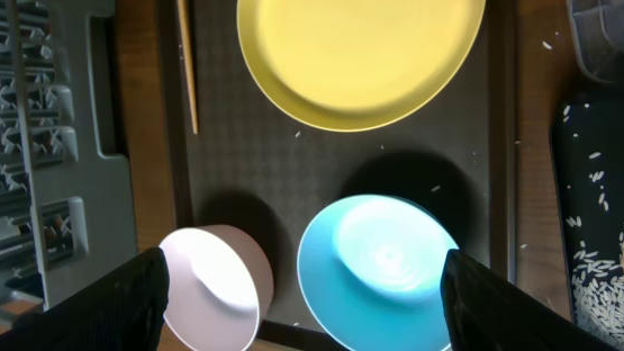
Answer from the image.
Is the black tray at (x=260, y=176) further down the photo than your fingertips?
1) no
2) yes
1
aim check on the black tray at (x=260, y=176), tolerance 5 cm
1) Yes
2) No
2
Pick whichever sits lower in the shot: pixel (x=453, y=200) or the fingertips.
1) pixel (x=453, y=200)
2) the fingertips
2
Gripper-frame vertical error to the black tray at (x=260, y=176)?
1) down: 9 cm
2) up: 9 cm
1
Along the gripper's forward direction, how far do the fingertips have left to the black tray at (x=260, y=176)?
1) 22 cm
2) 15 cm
1
